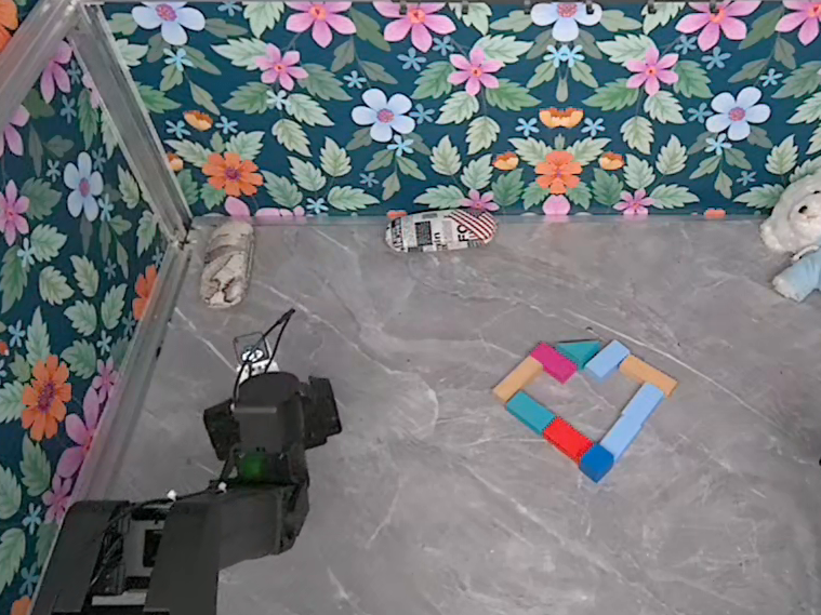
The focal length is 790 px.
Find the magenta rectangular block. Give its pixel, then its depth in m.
(555, 363), 1.050 m
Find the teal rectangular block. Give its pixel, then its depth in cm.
(525, 405), 101.7 cm
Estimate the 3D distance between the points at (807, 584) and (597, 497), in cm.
24.9
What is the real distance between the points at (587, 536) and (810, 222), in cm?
53.9
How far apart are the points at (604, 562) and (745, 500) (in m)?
0.188
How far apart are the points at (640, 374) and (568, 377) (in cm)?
9.5
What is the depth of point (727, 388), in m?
1.038
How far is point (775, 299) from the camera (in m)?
1.129
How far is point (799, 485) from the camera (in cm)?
94.9
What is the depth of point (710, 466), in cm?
96.8
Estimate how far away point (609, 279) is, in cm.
116.0
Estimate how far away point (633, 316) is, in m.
1.113
